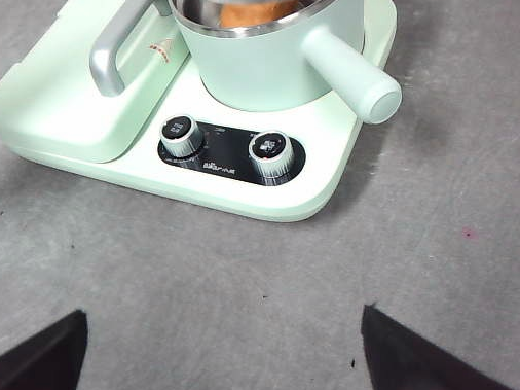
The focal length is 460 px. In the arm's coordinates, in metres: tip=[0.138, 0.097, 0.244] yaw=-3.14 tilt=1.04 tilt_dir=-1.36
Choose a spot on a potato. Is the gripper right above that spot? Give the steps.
Potato: at (247, 15)
Spot straight below the gripper: below the picture
Error right in the picture ≈ -0.010 m
Error up in the picture ≈ 0.267 m
Picture right, in the arm's axes = (cos(yaw), sin(yaw)) = (cos(-3.14), sin(-3.14)) = (-1.000, -0.002)
Picture up, in the arm's axes = (-sin(yaw), cos(yaw)) = (0.002, -1.000)
Move = error right × picture right + error up × picture up = -0.010 × (-1.000, -0.002) + 0.267 × (0.002, -1.000) = (0.011, -0.267) m
New position = tip + move = (0.138, 0.097) + (0.011, -0.267) = (0.149, -0.170) m
Length of the move = √(0.011² + (-0.267)²) = 0.267 m
Lined up (within 0.02 m)? 0.267 ≥ 0.02, so no
